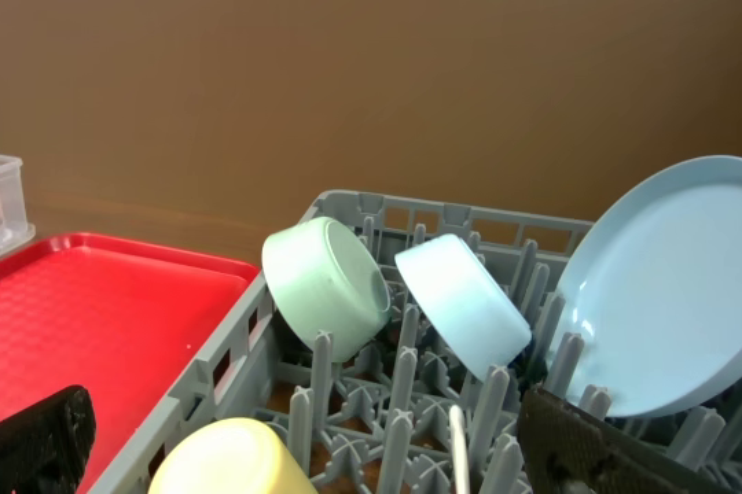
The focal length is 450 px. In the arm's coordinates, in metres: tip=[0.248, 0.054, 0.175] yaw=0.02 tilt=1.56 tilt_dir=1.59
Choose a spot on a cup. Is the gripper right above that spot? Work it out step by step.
Cup: pixel (477, 320)
Spot straight below the gripper: below the picture
Gap right in the picture ≈ 0.117 m
Gap up in the picture ≈ 0.176 m
Picture right, in the arm's axes = (cos(yaw), sin(yaw)) = (cos(0.02), sin(0.02)) = (1.000, 0.020)
Picture up, in the arm's axes = (-sin(yaw), cos(yaw)) = (-0.020, 1.000)
Move = gap right × picture right + gap up × picture up = 0.117 × (1.000, 0.020) + 0.176 × (-0.020, 1.000) = (0.113, 0.178) m
New position = tip + move = (0.248, 0.054) + (0.113, 0.178) = (0.361, 0.232) m
Distance to move = √(0.113² + 0.178²) = 0.211 m
Lined up (within 0.02 m)? 0.211 ≥ 0.02, so no
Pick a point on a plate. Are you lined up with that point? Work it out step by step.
Plate: pixel (654, 286)
Spot straight below the gripper: below the picture
Gap right in the picture ≈ 0.249 m
Gap up in the picture ≈ 0.202 m
Picture right, in the arm's axes = (cos(yaw), sin(yaw)) = (cos(0.02), sin(0.02)) = (1.000, 0.020)
Picture up, in the arm's axes = (-sin(yaw), cos(yaw)) = (-0.020, 1.000)
Move = gap right × picture right + gap up × picture up = 0.249 × (1.000, 0.020) + 0.202 × (-0.020, 1.000) = (0.245, 0.207) m
New position = tip + move = (0.248, 0.054) + (0.245, 0.207) = (0.493, 0.261) m
Distance to move = √(0.245² + 0.207²) = 0.321 m
Lined up (within 0.02 m)? 0.321 ≥ 0.02, so no
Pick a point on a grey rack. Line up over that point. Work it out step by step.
Grey rack: pixel (367, 406)
Spot straight below the gripper: below the picture
Gap right in the picture ≈ 0.054 m
Gap up in the picture ≈ 0.178 m
Picture right, in the arm's axes = (cos(yaw), sin(yaw)) = (cos(0.02), sin(0.02)) = (1.000, 0.020)
Picture up, in the arm's axes = (-sin(yaw), cos(yaw)) = (-0.020, 1.000)
Move = gap right × picture right + gap up × picture up = 0.054 × (1.000, 0.020) + 0.178 × (-0.020, 1.000) = (0.050, 0.179) m
New position = tip + move = (0.248, 0.054) + (0.050, 0.179) = (0.298, 0.233) m
Distance to move = √(0.050² + 0.179²) = 0.186 m
Already lined up (within 0.02 m)? 0.186 ≥ 0.02, so no
